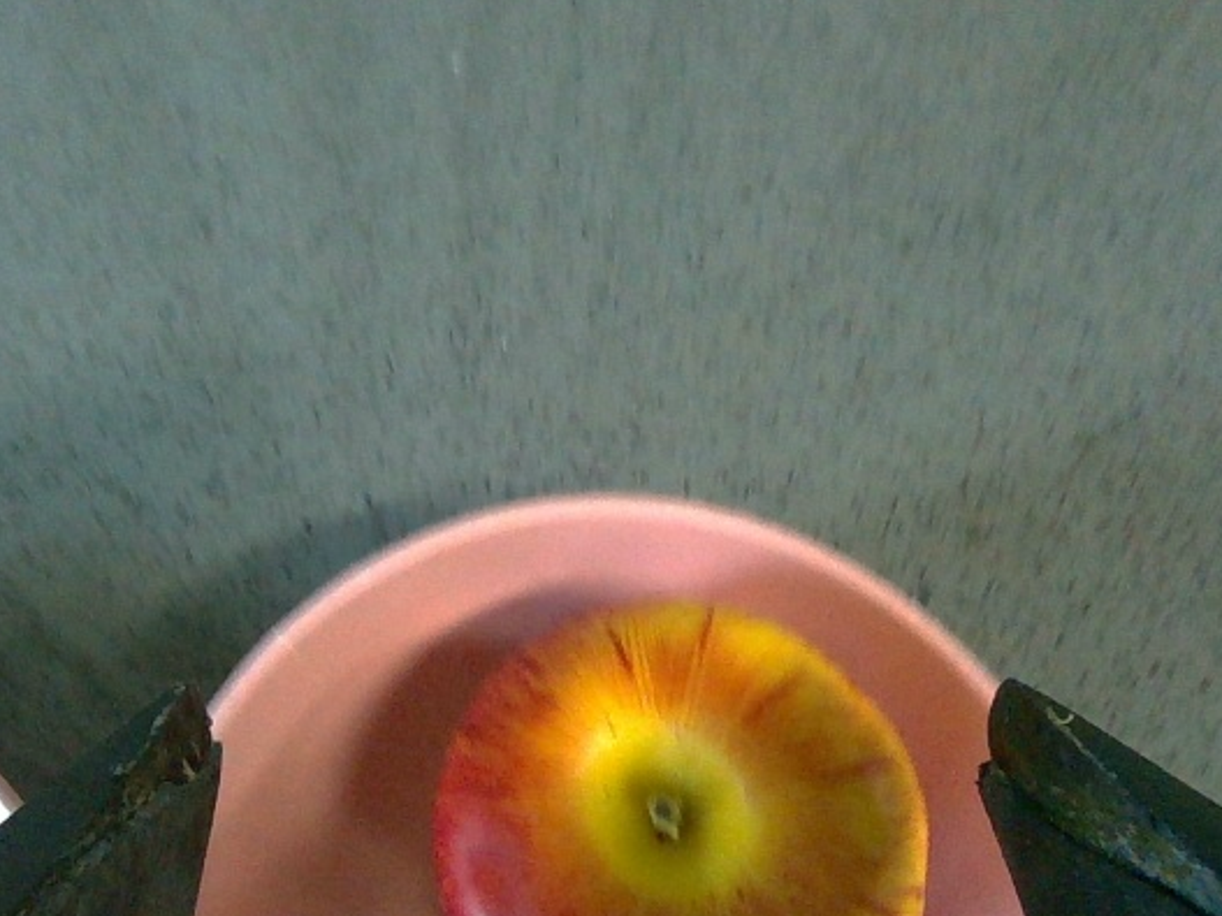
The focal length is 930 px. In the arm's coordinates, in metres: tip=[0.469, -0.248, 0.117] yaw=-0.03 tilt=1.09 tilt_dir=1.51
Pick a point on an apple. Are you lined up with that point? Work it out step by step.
Apple: pixel (682, 829)
Where the gripper would land if it went straight down: (552, 756)
Error right in the image: about 0.015 m
Error up in the image: about -0.010 m
Image right, in the arm's axes = (cos(yaw), sin(yaw)) = (cos(-0.03), sin(-0.03)) = (1.000, -0.030)
Image up, in the arm's axes = (-sin(yaw), cos(yaw)) = (0.030, 1.000)
Move = error right * image right + error up * image up = 0.015 * (1.000, -0.030) + (-0.010) * (0.030, 1.000) = (0.015, -0.010) m
Target = tip + move = (0.469, -0.248) + (0.015, -0.010) = (0.484, -0.258) m
Distance to move = sqrt(0.015^2 + (-0.010)^2) = 0.018 m
Lined up (within 0.02 m)? 0.018 < 0.02, so yes
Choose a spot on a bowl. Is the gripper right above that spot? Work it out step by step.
Bowl: pixel (337, 745)
Where the gripper would land if it went straight down: (552, 756)
Error right in the image: about -0.030 m
Error up in the image: about 0.008 m
Image right, in the arm's axes = (cos(yaw), sin(yaw)) = (cos(-0.03), sin(-0.03)) = (1.000, -0.030)
Image up, in the arm's axes = (-sin(yaw), cos(yaw)) = (0.030, 1.000)
Move = error right * image right + error up * image up = -0.030 * (1.000, -0.030) + 0.008 * (0.030, 1.000) = (-0.030, 0.009) m
Target = tip + move = (0.469, -0.248) + (-0.030, 0.009) = (0.439, -0.239) m
Distance to move = sqrt((-0.030)^2 + 0.009^2) = 0.031 m
Lined up (within 0.02 m)? 0.031 >= 0.02, so no
